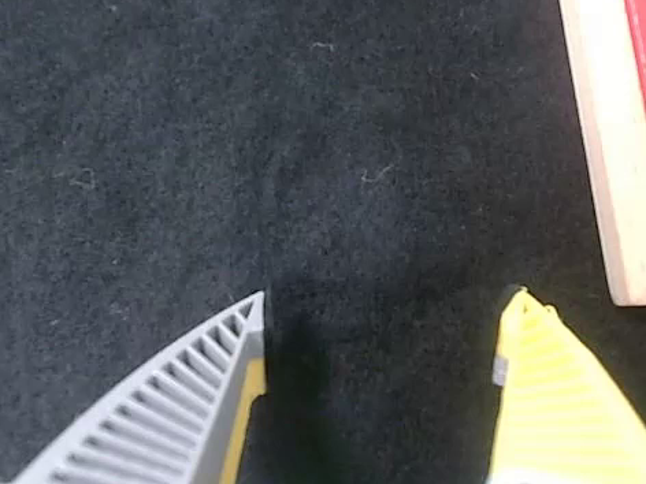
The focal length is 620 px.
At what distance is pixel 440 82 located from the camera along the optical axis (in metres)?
0.139

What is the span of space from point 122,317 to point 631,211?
11.1 centimetres

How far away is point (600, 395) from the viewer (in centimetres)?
9.5

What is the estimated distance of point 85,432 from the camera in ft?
0.280

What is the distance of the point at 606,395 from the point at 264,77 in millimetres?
94

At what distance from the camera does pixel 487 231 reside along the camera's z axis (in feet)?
0.448

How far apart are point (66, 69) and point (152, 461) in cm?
10.0

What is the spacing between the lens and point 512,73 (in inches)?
5.44

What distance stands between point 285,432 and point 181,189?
58 millimetres

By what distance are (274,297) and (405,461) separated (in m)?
0.044

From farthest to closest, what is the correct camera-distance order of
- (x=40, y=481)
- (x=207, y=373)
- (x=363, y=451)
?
(x=363, y=451) > (x=207, y=373) > (x=40, y=481)

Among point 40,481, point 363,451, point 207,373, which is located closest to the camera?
point 40,481

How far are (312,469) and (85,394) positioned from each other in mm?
52

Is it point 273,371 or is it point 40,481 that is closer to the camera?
point 40,481

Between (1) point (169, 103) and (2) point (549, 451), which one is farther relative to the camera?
(1) point (169, 103)

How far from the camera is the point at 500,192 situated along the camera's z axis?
0.137 m

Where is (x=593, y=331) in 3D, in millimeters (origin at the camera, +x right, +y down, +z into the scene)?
(57, 19, 134)

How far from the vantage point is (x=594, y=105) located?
0.428ft

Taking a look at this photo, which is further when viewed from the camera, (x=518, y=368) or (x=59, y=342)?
(x=59, y=342)

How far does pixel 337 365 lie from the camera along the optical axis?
0.137 m

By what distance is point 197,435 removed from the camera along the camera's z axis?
8.8cm

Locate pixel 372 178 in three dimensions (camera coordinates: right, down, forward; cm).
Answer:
(1.1, -1.4, 13.8)

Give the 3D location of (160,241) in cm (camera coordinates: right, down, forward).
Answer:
(-3.7, 0.0, 14.0)
